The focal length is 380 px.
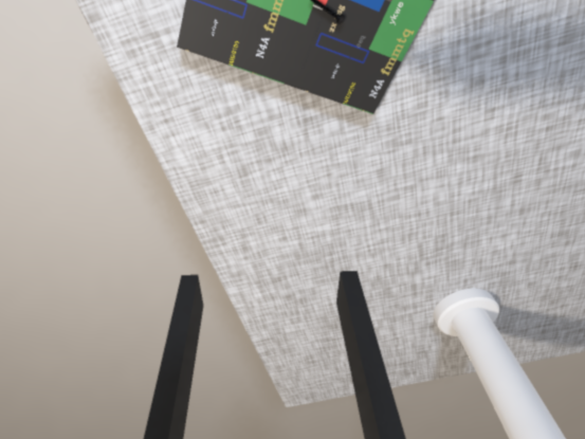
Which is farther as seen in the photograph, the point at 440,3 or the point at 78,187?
the point at 78,187

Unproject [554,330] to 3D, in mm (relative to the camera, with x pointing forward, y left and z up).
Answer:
(671, -430, -183)

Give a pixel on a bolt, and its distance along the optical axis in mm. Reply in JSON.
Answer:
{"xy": [328, 11], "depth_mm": 323}

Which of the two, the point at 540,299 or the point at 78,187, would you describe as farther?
the point at 78,187

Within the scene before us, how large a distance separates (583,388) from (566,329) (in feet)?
6.553

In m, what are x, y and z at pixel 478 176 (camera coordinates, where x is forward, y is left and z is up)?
(0.467, -0.215, 0.051)

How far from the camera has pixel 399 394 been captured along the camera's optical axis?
2054mm

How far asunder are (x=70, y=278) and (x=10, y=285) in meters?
0.230

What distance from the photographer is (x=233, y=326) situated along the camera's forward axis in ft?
5.256

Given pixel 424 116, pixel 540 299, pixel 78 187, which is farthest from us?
pixel 78 187

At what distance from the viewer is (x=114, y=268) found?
1344mm

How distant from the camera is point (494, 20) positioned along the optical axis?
366 millimetres

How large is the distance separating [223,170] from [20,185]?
1.021 metres

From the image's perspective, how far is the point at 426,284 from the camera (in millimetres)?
572

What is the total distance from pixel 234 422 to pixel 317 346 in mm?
1758

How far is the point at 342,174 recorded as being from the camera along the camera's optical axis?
445 millimetres

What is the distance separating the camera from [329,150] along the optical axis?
1.395 feet

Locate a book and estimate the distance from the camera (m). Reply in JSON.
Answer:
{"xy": [293, 34], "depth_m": 0.334}

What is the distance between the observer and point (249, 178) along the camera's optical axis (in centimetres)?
43.4
